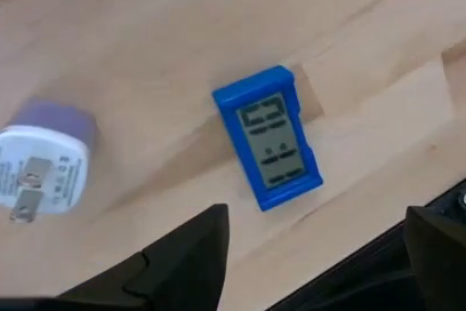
Prompt: Is the flat blue block small enough across to fit a 0.02m opening? Reply YES or NO.
Response: NO

Prompt: how big is the flat blue block lengthwise
Measure in meters. A rough figure will do. Tell me briefly.
Response: close to 0.06m

Prompt: As seen in the photo, which lies farther from the camera: the flat blue block or the purple-and-white plug? Tell me briefly.
Response: Farther: the flat blue block

